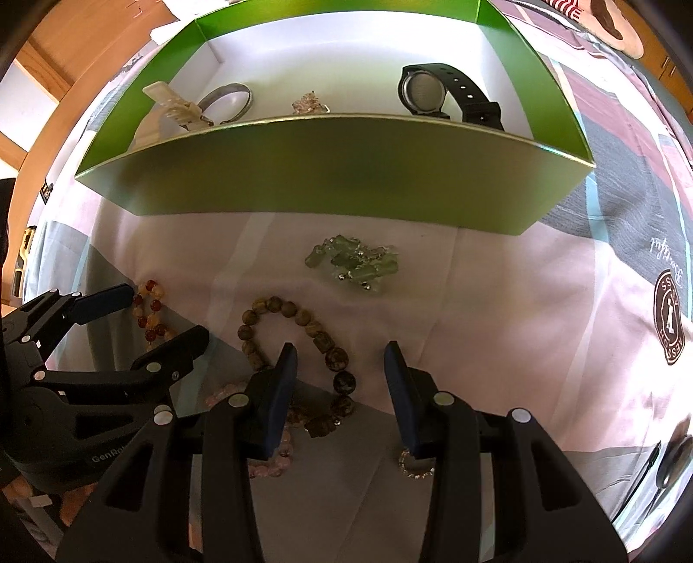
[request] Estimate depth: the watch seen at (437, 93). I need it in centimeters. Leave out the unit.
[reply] 13.3
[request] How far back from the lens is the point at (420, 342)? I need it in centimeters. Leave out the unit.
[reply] 12.0
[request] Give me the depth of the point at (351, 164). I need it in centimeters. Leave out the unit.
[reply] 9.3
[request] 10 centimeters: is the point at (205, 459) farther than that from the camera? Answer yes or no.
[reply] No.
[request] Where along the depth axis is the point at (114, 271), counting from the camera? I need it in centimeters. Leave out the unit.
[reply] 15.6
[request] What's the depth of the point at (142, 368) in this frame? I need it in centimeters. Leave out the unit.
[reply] 8.8
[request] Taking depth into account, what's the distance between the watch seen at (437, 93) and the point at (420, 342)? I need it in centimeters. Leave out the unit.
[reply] 15.3
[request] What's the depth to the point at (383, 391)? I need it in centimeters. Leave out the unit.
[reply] 11.8
